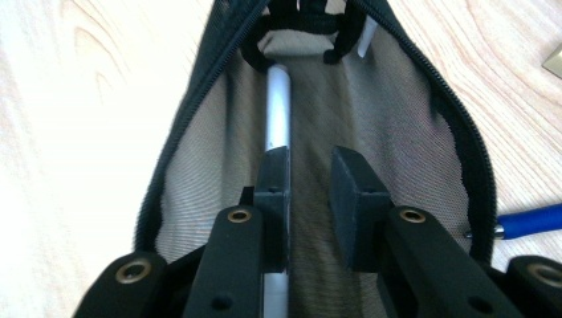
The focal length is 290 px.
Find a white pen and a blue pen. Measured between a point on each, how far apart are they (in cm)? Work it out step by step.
White pen: at (279, 105), depth ≈ 15.2 cm
Blue pen: at (529, 220), depth ≈ 13.6 cm
Offset across the image ≈ 13.2 cm
Depth offset = 15.2 − 13.6 = 1.6 cm
Total distance = √(offset across the image² + depth offset²) = √(13.2² + 1.6²) = 13.3 cm
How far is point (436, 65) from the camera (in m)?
0.169
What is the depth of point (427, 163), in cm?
15.4
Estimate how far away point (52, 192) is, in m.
0.160
